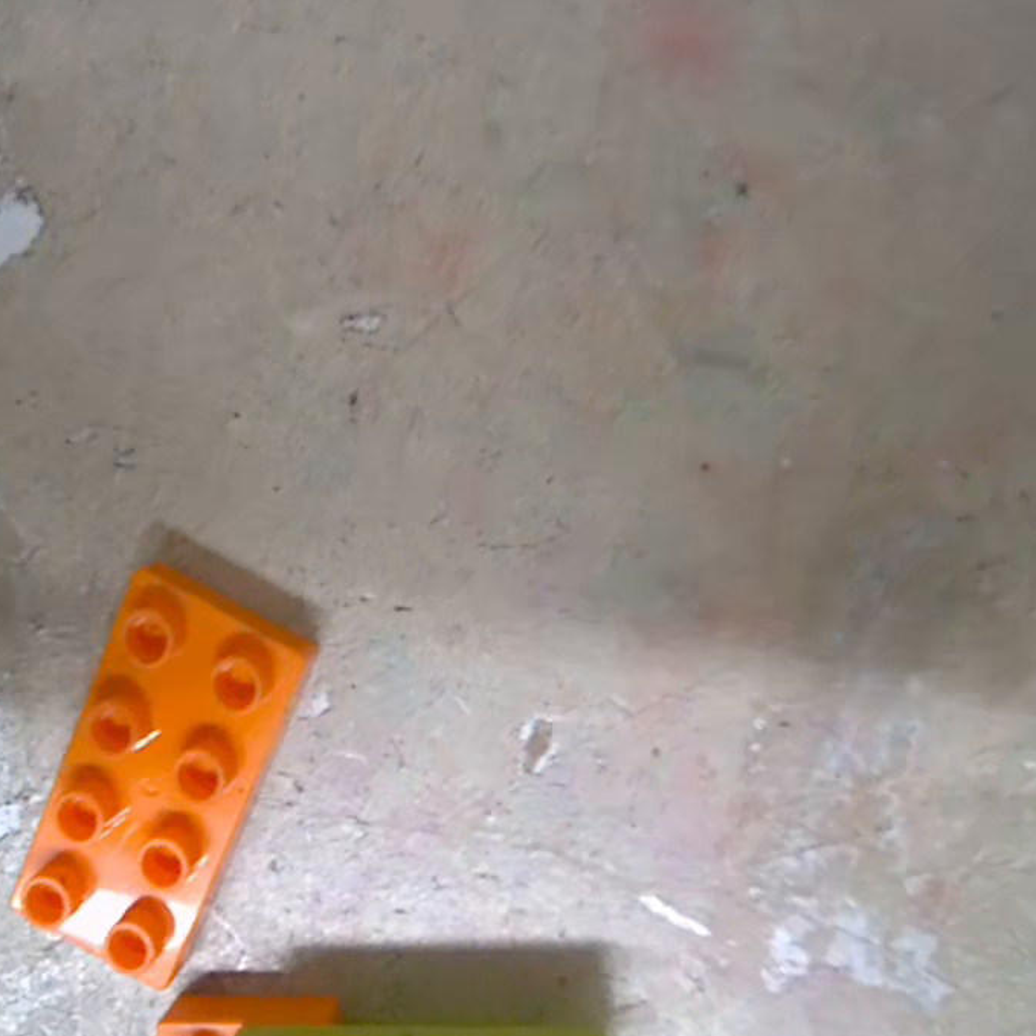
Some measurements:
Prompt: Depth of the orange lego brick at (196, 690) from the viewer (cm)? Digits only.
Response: 17.0

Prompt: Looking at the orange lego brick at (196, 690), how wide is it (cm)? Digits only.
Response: 3.2

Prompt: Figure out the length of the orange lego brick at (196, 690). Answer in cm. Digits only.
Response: 6.4

